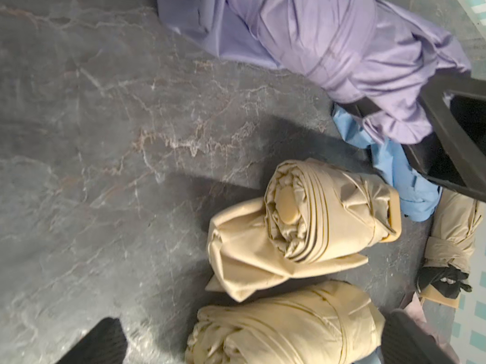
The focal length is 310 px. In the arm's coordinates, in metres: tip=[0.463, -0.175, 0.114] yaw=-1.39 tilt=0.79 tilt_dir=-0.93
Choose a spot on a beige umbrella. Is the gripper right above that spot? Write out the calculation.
Beige umbrella: at (281, 353)
Spot straight below the gripper: (130, 244)
Gap right in the picture ≈ 0.068 m
Gap up in the picture ≈ -0.068 m
Picture right, in the arm's axes = (cos(yaw), sin(yaw)) = (cos(-1.39), sin(-1.39)) = (0.180, -0.984)
Picture up, in the arm's axes = (-sin(yaw), cos(yaw)) = (0.984, 0.180)
Move = gap right × picture right + gap up × picture up = 0.068 × (0.180, -0.984) + (-0.068) × (0.984, 0.180) = (-0.055, -0.079) m
Goal = tip + move = (0.463, -0.175) + (-0.055, -0.079) = (0.408, -0.254) m
Distance to move = √((-0.055)² + (-0.079)²) = 0.096 m
Lined up (within 0.02 m)? 0.096 ≥ 0.02, so no
